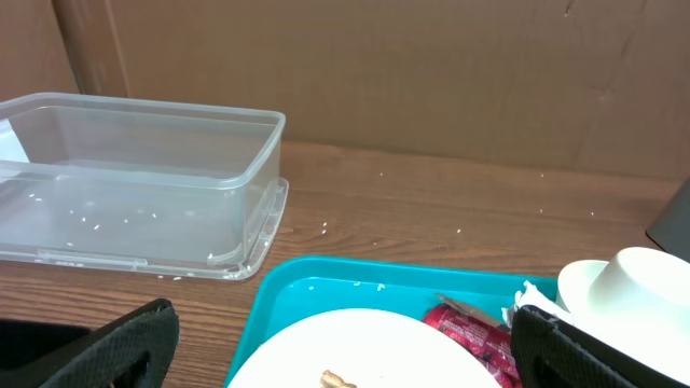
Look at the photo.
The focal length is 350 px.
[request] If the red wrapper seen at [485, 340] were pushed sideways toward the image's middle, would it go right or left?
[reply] Left.
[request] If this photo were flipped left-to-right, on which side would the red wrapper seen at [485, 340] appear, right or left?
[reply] Left.
